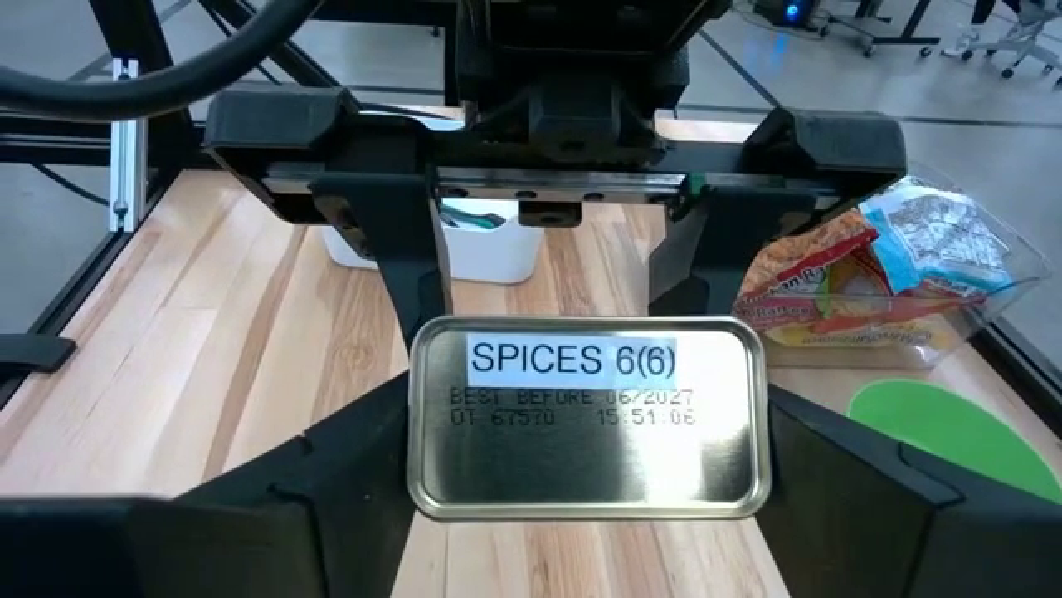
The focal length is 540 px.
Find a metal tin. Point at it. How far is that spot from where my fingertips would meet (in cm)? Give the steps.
Where the fingertips would meet: pixel (583, 395), depth: about 10.9 cm
Metal tin: pixel (588, 417), depth: about 8.8 cm
Ahead = object depth - fingertip depth = 8.8 - 10.9 = -2.1 cm
Right of the fingertips: about -0.1 cm
Down from the fingertips: about 0.0 cm
Straight-line distance = sqrt(ahead^2 + right^2 + down^2) = sqrt((-2.1)^2 + (-0.1)^2 + 0.0^2) = 2.1 cm
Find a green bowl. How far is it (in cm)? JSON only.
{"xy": [920, 414], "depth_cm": 36.2}
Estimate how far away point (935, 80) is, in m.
3.642
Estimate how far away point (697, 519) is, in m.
0.086
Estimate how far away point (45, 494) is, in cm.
29.7
